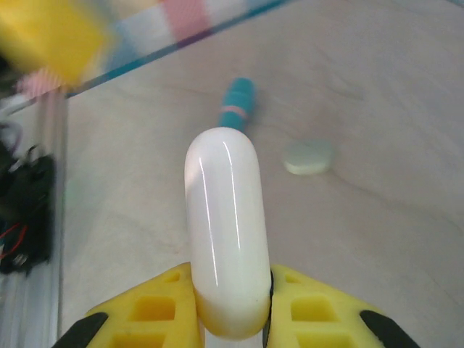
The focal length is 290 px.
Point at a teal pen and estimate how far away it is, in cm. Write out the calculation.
Pixel: (239, 98)
Edge pixels: (223, 100), (253, 107)
Size in pixels = √((253 − 223)² + (107 − 100)²) = 31 px
Actual size ≈ 4.4 cm
Depth = focal length × actual size ÷ size in pixels = 290 × 4.4 ÷ 31 = 41.2 cm
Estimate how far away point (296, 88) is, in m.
0.446
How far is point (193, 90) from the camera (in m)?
0.504
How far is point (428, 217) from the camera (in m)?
0.294
